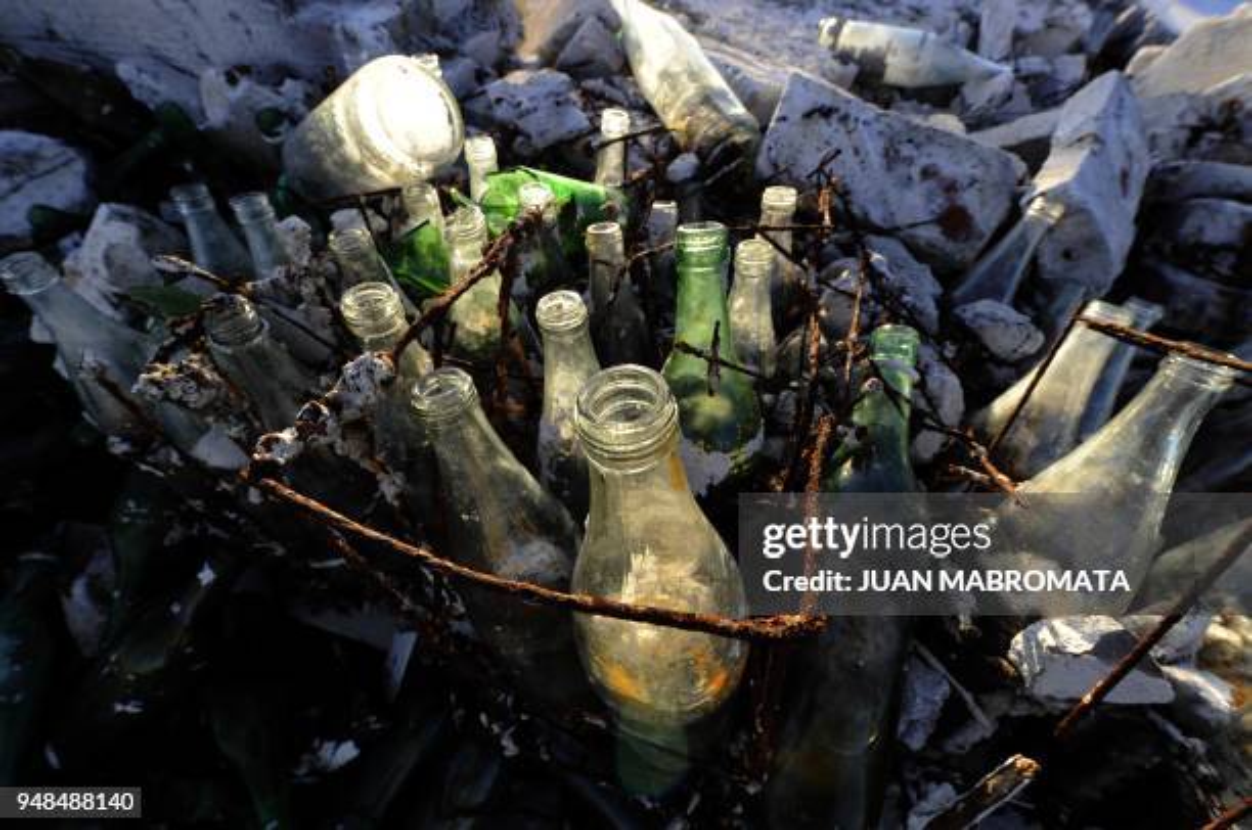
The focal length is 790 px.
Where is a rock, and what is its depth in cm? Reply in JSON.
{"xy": [890, 168], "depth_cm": 63.1}
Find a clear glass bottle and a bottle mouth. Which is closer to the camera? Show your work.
Clear glass bottle: pixel (651, 571), depth ≈ 34.7 cm
Bottle mouth: pixel (624, 413), depth ≈ 29.3 cm
Comparison: 29.3 < 34.7
Answer: bottle mouth
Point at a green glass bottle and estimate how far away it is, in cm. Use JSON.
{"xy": [692, 377], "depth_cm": 48.0}
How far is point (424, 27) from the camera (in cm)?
80.9
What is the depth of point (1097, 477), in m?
0.424
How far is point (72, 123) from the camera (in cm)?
69.4
